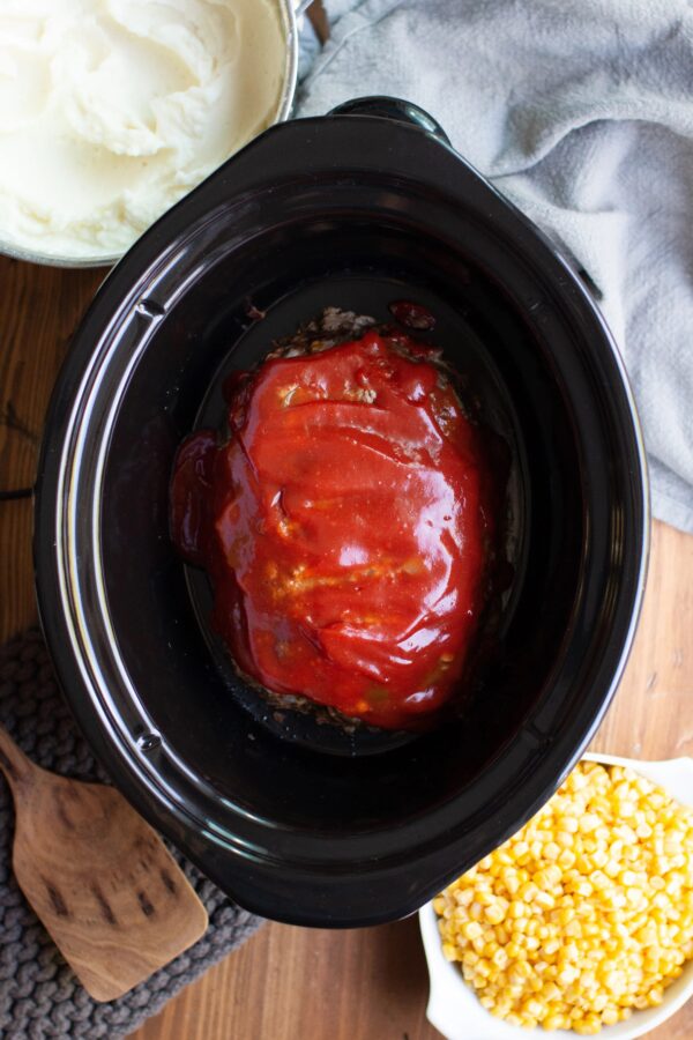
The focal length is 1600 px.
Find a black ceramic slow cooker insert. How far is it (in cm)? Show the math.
Location: (150, 613)
Opposite edges: (318, 919), (358, 104)
Size in the image = sqrt((358 - 318)^2 + (919 - 104)^2) = 816 px
Real size: about 35.1 cm
Distance = focal length * real size / size in the image = 1600 * 35.1 / 816 = 68.8 cm
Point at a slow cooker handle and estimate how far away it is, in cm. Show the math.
Location: (393, 112)
Opposite edges: (337, 105), (449, 139)
Size in the image = sqrt((449 - 337)^2 + (139 - 105)^2) = 117 px
Real size: about 5.2 cm
Distance = focal length * real size / size in the image = 1600 * 5.2 / 117 = 71.1 cm
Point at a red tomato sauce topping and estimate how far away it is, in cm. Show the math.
Location: (344, 529)
Opposite edges: (320, 353), (375, 723)
Size in the image = sqrt((375 - 320)^2 + (723 - 353)^2) = 374 px
Real size: about 16.5 cm
Distance = focal length * real size / size in the image = 1600 * 16.5 / 374 = 70.6 cm
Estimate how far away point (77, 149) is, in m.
0.804
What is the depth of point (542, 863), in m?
0.846
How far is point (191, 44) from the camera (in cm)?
79.4
